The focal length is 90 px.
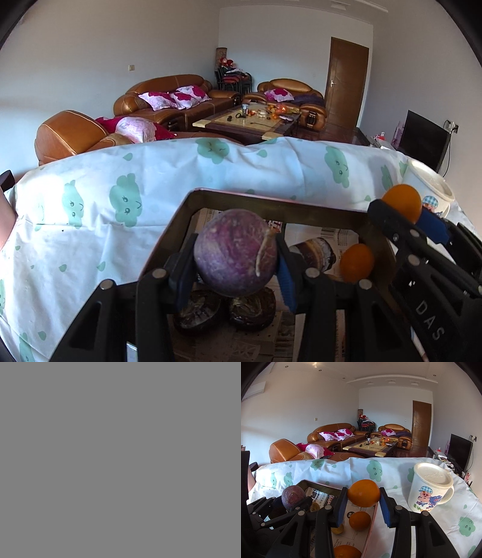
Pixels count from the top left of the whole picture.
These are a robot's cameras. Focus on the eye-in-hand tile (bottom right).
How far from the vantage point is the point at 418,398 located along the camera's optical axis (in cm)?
270.7

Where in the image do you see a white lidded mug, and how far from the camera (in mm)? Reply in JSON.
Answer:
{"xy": [430, 488], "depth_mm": 125}

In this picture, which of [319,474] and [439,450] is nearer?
[319,474]

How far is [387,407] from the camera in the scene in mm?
3497

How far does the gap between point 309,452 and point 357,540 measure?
1320 millimetres

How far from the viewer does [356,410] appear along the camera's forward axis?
3.95 metres

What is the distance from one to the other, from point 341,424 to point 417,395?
355.6cm

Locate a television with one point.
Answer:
(459, 449)

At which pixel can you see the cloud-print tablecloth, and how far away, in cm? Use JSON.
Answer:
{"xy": [376, 470], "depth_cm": 25.6}

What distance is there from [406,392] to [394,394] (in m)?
0.61

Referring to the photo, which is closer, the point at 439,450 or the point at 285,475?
the point at 285,475

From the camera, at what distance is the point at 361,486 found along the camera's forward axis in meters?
0.10

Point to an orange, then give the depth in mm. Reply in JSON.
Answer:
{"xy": [363, 493], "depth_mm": 99}

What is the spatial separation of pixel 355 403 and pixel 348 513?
4.74 meters

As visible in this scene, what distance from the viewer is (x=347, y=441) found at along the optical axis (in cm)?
246.1

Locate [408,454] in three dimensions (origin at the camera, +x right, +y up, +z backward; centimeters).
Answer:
(146.9, 35.5, -271.4)

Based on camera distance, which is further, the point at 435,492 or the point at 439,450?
the point at 439,450

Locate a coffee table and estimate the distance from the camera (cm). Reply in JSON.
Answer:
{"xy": [372, 448], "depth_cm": 164.4}

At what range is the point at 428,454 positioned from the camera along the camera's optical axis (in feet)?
9.50

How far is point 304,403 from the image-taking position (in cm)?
176.8

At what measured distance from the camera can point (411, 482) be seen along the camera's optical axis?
0.778 ft

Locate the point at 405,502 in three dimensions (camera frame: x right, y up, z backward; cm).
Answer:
(10.9, -9.3, -20.3)
